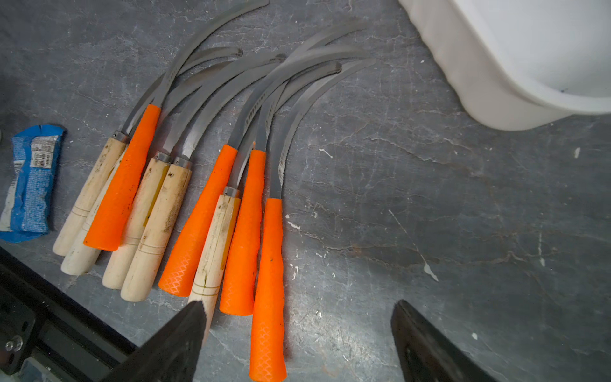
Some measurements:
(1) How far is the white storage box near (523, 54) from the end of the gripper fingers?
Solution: The fingertips are 0.272 m from the white storage box.
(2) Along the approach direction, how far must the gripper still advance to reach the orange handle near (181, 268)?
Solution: Close to 0.089 m.
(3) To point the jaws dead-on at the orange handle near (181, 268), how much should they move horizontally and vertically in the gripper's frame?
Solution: The sideways and vertical offset from the gripper's axis to the orange handle near (181, 268) is 0.115 m to the left and 0.065 m down.
